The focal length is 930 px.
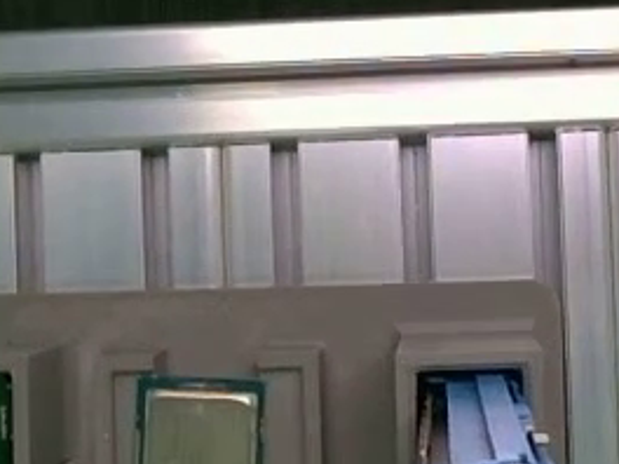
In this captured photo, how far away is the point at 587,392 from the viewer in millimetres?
272

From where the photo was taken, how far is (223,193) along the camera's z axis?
0.943ft

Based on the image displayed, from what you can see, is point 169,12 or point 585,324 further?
point 169,12

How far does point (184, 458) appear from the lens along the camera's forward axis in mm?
272

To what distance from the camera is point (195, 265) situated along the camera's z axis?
28.8 cm

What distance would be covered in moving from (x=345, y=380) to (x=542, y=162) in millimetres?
87

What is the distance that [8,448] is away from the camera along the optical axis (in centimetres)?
27.2

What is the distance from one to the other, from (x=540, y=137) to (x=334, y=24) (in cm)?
7.1

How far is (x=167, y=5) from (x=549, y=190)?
3.086 ft

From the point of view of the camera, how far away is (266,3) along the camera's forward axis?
1.125m

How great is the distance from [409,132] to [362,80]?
0.070 feet

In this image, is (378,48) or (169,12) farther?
(169,12)

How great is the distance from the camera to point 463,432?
18.3cm

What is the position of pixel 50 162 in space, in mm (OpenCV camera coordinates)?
(-77, -21, 296)

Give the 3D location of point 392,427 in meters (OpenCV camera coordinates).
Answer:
(0.025, 0.057, 0.274)

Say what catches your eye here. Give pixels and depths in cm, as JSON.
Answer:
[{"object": "processor chip", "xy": [202, 439], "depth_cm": 27.1}]

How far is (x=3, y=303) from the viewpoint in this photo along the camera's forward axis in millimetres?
293

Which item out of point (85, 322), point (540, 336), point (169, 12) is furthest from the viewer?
point (169, 12)
